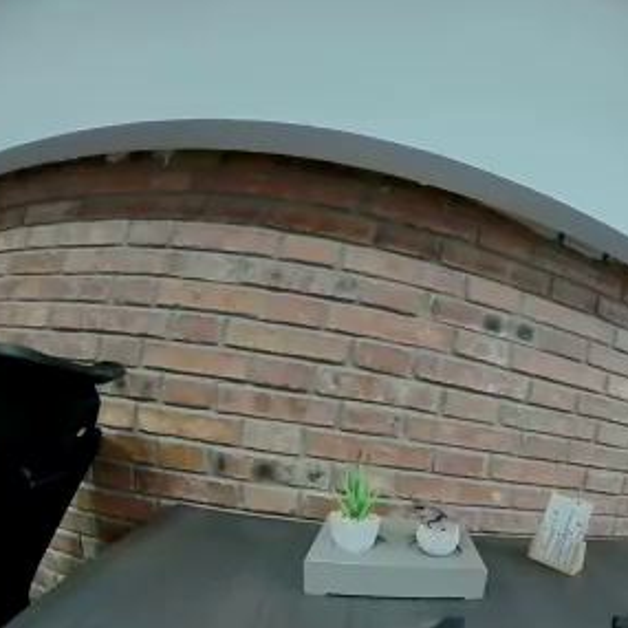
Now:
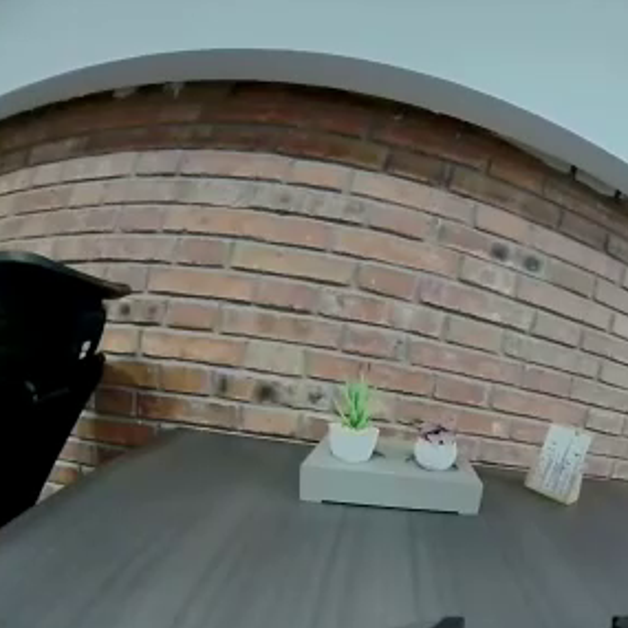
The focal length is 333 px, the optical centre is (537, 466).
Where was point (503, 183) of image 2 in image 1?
[493, 254]
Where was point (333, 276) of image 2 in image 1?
[328, 354]
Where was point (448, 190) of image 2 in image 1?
[439, 263]
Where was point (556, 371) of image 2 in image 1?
[553, 436]
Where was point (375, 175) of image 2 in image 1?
[366, 250]
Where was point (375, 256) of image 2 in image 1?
[369, 333]
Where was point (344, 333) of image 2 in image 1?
[341, 412]
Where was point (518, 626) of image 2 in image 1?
out of view
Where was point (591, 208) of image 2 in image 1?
[580, 272]
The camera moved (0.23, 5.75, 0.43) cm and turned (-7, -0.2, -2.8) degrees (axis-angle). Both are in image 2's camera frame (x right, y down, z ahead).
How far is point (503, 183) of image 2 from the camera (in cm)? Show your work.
In image 1: (493, 254)
Lens distortion: too large to triangulate
Depth by eye ≈ 54.4 cm
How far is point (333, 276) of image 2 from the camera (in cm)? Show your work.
In image 1: (328, 354)
Lens distortion: too large to triangulate
Depth by eye ≈ 49.6 cm
